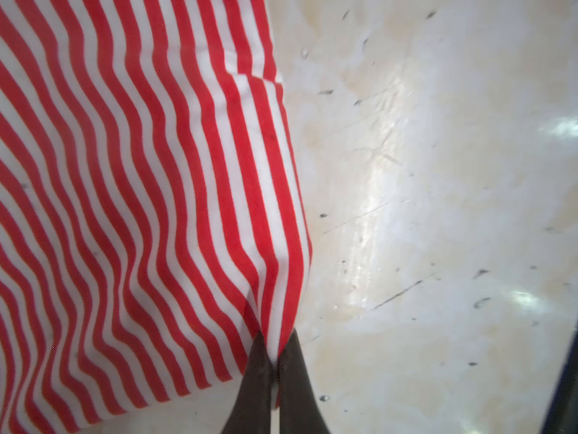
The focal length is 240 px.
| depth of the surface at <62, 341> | 108 mm |
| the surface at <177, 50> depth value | 88 mm |
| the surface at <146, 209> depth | 99 mm |
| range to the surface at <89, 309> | 106 mm |
